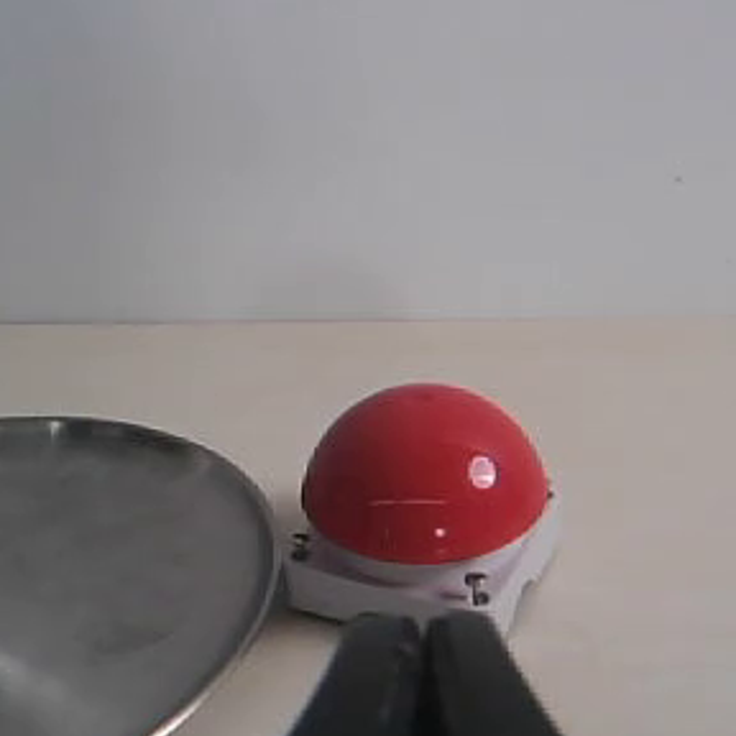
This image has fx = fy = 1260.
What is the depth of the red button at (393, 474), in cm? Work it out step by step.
Real span ≈ 8.9 cm
Edges: (307, 474), (545, 474)
Apparent span = 545 - 307 = 238 px
Distance = focal length * real span / apparent span = 1260 * 8.9 / 238 = 47.1 cm
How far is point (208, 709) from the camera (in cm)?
43.3
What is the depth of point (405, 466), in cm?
45.2
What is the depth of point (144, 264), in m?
0.73
